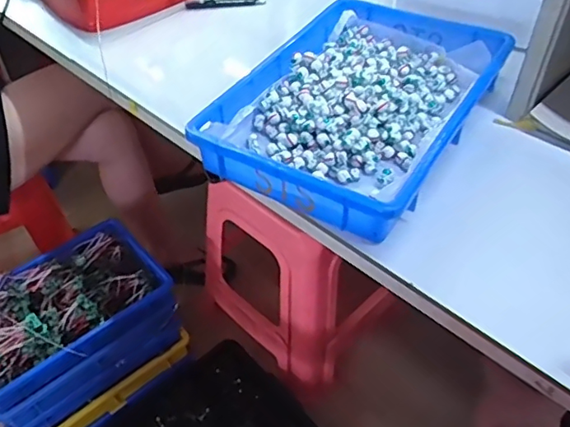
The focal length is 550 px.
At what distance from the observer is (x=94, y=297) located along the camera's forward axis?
3.286 feet

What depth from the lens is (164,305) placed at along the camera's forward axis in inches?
39.17

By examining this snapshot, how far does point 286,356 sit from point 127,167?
0.54m

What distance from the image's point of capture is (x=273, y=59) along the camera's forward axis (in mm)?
702

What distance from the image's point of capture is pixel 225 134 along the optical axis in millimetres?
622

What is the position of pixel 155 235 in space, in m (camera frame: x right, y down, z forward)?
(-0.324, 0.055, 1.356)

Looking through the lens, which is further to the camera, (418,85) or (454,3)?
(454,3)

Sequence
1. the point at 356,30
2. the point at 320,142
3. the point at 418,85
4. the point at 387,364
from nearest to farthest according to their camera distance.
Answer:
the point at 320,142 → the point at 418,85 → the point at 356,30 → the point at 387,364

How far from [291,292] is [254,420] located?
270 mm

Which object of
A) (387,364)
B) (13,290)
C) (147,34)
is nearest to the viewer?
(147,34)

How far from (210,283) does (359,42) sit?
2.214 ft

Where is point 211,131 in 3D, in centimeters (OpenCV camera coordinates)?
(-8.0, -8.8, 58.7)

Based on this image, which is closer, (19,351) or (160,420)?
(19,351)

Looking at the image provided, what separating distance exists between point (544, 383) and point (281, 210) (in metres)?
0.28

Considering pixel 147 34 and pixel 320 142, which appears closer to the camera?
pixel 320 142

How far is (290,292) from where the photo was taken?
41.06 inches

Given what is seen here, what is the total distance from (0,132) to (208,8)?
1.431 feet

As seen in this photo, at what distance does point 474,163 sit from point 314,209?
20.2 cm

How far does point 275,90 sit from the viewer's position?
67.4 cm

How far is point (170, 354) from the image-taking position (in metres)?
1.12

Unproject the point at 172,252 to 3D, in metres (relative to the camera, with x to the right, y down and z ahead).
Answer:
(-0.284, 0.099, 1.376)

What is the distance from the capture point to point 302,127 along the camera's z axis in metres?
0.63

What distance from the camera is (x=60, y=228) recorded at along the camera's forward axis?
4.270ft
